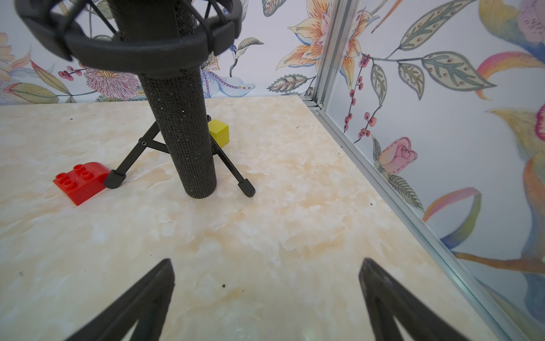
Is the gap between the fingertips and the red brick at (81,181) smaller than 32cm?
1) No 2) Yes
2) Yes
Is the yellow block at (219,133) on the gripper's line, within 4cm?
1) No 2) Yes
1) No
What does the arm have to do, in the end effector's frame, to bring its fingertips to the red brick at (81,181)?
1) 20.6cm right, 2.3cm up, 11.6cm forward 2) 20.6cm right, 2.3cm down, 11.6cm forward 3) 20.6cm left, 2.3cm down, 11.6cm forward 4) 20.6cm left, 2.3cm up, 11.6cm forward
3) 20.6cm left, 2.3cm down, 11.6cm forward
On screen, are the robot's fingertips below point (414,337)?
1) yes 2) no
2) no
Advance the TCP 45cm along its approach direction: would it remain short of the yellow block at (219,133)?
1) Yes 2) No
2) No
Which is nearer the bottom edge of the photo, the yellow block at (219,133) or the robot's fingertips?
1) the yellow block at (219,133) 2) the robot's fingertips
2) the robot's fingertips
